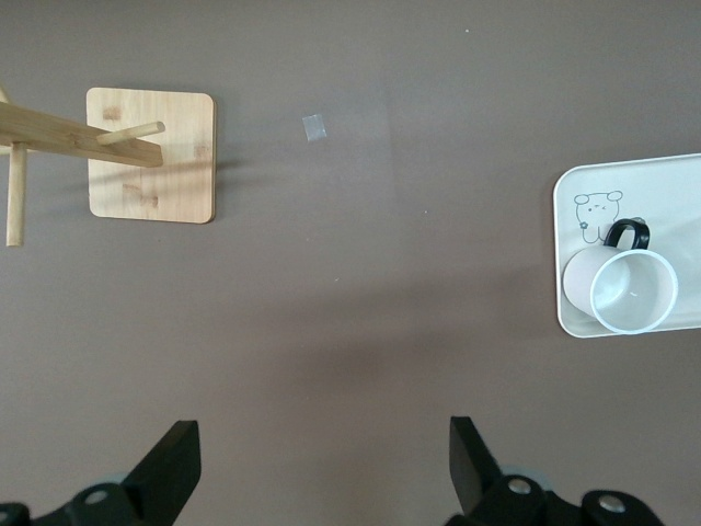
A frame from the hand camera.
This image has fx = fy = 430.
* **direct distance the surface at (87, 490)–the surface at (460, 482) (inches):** 4.1
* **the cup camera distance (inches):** 21.3
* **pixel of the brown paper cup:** Not in this picture
